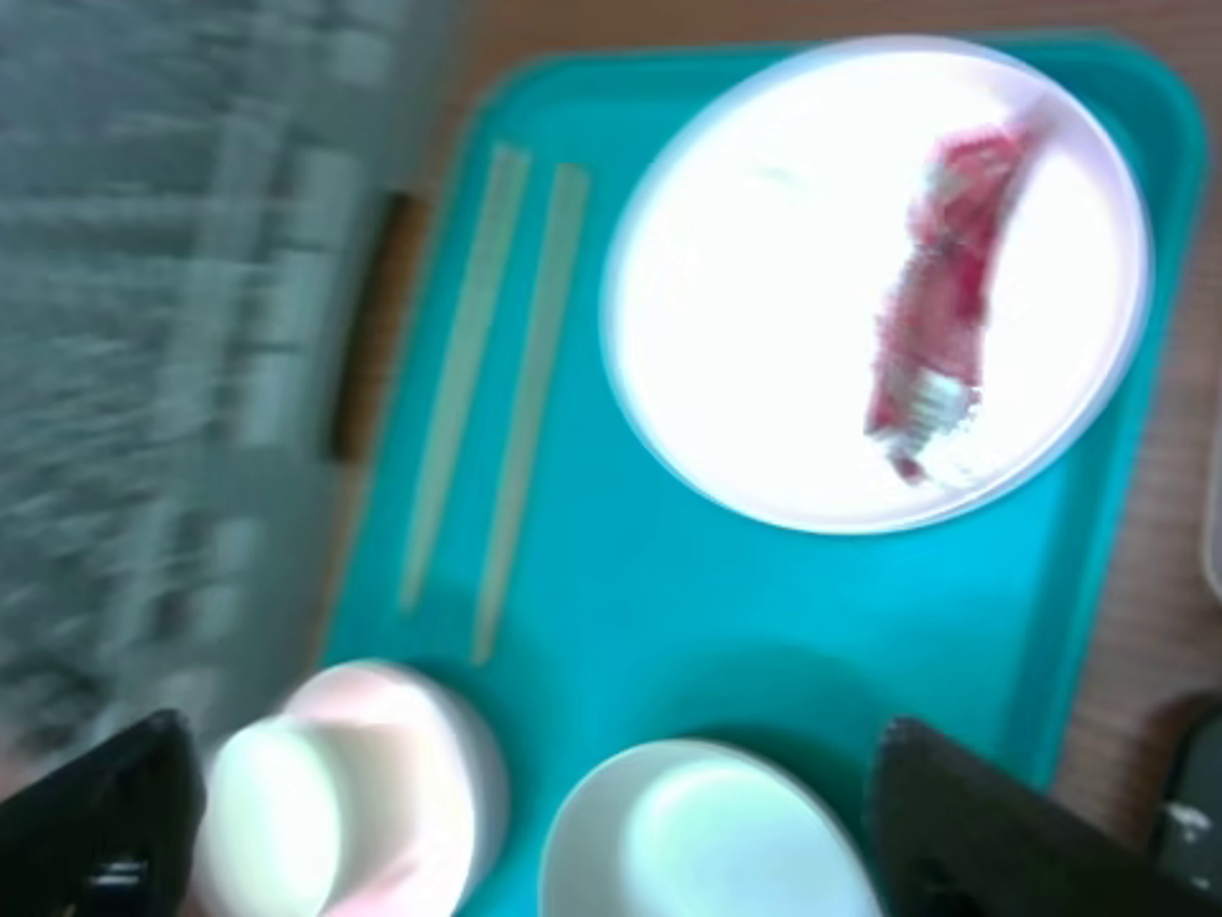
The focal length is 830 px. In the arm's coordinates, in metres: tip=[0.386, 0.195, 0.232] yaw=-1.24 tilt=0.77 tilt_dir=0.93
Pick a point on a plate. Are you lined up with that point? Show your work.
Plate: pixel (759, 250)
Where the gripper would land, going straight down: (847, 656)
Offset right in the image: about -0.025 m
Offset up in the image: about 0.166 m
Image right, in the arm's axes = (cos(yaw), sin(yaw)) = (cos(-1.24), sin(-1.24)) = (0.325, -0.946)
Image up, in the arm's axes = (-sin(yaw), cos(yaw)) = (0.946, 0.325)
Move = offset right * image right + offset up * image up = -0.025 * (0.325, -0.946) + 0.166 * (0.946, 0.325) = (0.149, 0.078) m
New position = tip + move = (0.386, 0.195) + (0.149, 0.078) = (0.535, 0.273) m
Distance to move = sqrt(0.149^2 + 0.078^2) = 0.168 m
Lined up (within 0.02 m)? 0.168 >= 0.02, so no
